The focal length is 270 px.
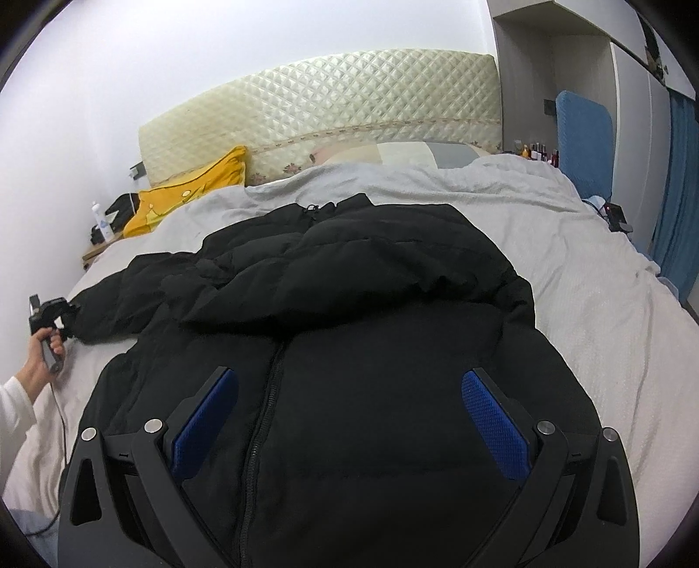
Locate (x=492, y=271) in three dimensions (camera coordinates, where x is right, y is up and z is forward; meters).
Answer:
(0.150, 0.020, 0.253)

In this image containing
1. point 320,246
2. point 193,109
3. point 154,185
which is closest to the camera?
point 320,246

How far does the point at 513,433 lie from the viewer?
0.214 feet

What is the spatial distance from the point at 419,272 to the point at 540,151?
4.163 feet

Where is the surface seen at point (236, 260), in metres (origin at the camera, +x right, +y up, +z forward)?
(-0.142, 0.038, 0.319)

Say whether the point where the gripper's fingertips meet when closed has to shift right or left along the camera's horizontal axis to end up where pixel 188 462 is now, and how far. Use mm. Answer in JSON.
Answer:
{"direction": "left", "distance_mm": 52}

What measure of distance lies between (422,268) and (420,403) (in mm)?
128

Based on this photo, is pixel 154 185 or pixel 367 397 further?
pixel 154 185

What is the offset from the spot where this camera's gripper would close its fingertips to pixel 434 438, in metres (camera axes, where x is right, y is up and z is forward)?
(0.057, -0.063, 0.025)

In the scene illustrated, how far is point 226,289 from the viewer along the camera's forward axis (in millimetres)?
254

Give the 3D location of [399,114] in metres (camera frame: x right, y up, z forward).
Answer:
(0.195, 0.686, 0.874)

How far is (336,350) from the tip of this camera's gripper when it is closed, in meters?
0.105

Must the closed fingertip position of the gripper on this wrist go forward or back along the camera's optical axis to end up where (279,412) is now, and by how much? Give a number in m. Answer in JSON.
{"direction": "forward", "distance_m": 0.053}

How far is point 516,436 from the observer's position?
0.063 metres

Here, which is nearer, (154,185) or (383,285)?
(383,285)

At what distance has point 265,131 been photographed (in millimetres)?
914

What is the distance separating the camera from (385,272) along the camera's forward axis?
0.828 feet

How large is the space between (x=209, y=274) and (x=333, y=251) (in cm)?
16.9

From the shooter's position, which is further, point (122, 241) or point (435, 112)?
point (435, 112)

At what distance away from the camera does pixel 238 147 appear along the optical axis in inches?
35.47

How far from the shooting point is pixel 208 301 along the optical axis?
0.253 metres

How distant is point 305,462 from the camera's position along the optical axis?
0.146 metres

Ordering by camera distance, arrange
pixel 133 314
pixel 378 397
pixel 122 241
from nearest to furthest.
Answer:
1. pixel 378 397
2. pixel 133 314
3. pixel 122 241

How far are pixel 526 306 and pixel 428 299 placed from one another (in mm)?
107

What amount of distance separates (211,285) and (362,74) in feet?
3.228

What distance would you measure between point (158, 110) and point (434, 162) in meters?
1.277

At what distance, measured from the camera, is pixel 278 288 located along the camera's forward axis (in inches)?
9.85
